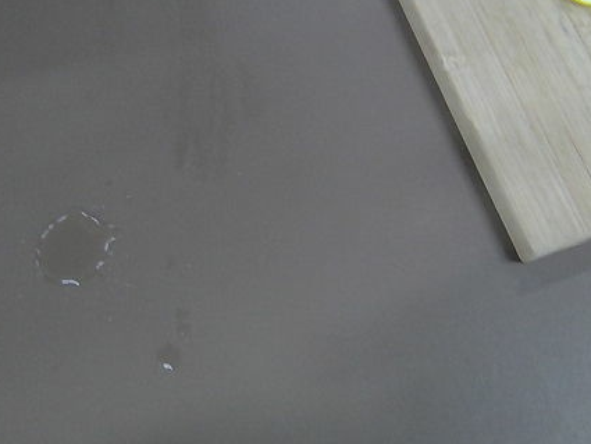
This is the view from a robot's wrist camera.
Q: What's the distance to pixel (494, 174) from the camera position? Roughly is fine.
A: 16 in.
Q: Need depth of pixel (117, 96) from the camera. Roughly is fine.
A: 17 in.
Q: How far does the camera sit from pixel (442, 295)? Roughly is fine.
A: 16 in.
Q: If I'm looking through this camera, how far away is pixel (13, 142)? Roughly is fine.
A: 16 in.
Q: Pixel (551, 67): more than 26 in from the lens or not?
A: No.
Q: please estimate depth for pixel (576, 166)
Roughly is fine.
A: 16 in.
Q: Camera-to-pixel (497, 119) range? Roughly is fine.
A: 17 in.
